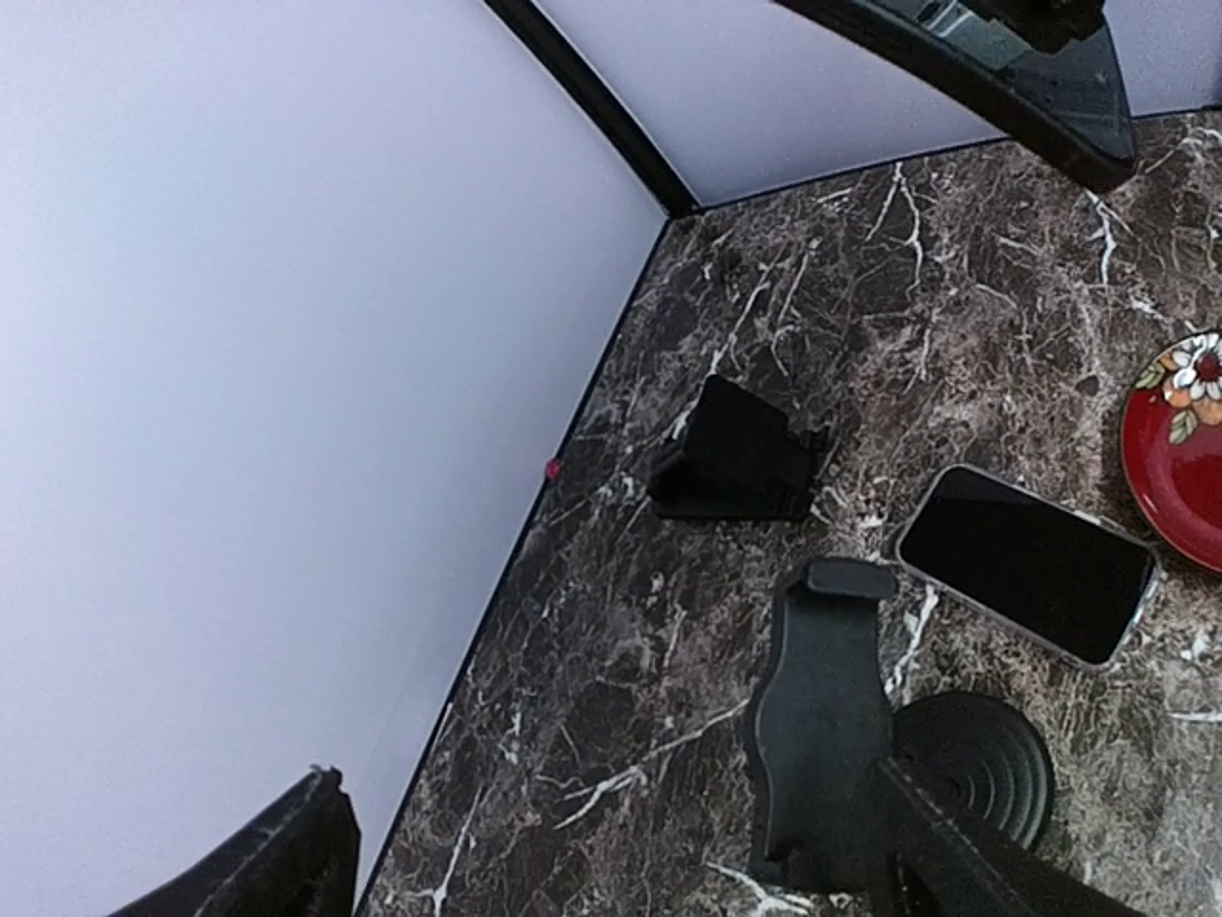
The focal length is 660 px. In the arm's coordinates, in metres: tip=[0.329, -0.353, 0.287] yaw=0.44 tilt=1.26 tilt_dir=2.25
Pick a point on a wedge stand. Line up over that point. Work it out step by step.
Wedge stand: pixel (736, 459)
Spot straight below the gripper: (749, 840)
Gap right in the image ≈ -0.051 m
Gap up in the image ≈ 0.263 m
Image right, in the arm's axes = (cos(yaw), sin(yaw)) = (cos(0.44), sin(0.44)) = (0.905, 0.426)
Image up, in the arm's axes = (-sin(yaw), cos(yaw)) = (-0.426, 0.905)
Move = gap right × image right + gap up × image up = -0.051 × (0.905, 0.426) + 0.263 × (-0.426, 0.905) = (-0.158, 0.216) m
Goal = tip + move = (0.329, -0.353) + (-0.158, 0.216) = (0.171, -0.137) m
Distance to move = √((-0.158)² + 0.216²) = 0.268 m
Lined up before the move (within 0.02 m)? 0.268 ≥ 0.02, so no
